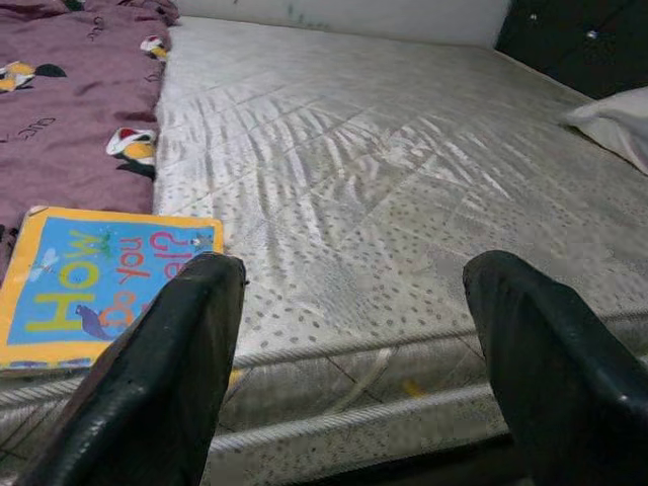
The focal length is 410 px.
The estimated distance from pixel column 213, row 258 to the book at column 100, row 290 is 339 millimeters.
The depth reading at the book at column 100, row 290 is 376 millimeters.
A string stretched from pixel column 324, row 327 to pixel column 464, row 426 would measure 228 millimeters.
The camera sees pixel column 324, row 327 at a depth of 413 millimeters.
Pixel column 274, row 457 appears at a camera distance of 412 millimeters.
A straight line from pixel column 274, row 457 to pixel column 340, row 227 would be 281 millimeters long.
